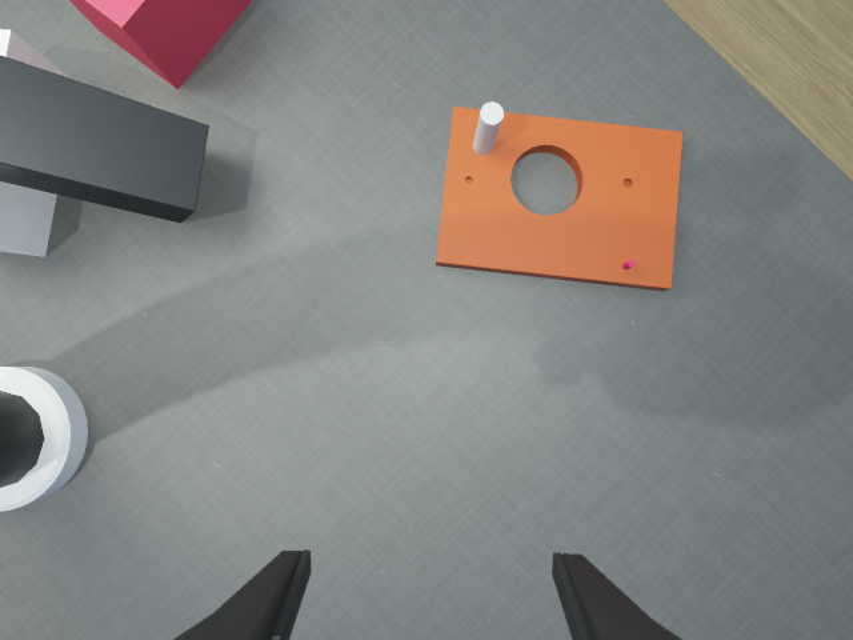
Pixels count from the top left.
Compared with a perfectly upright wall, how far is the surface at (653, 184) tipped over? 90 deg.
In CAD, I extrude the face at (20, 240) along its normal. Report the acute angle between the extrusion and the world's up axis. 90 deg.
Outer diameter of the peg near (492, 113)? 14 mm.
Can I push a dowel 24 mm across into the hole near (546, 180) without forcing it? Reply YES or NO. YES.
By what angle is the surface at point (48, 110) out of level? 34 deg.
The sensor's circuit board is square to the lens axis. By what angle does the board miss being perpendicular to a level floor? 85 deg.
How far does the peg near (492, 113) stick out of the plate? 46 mm.
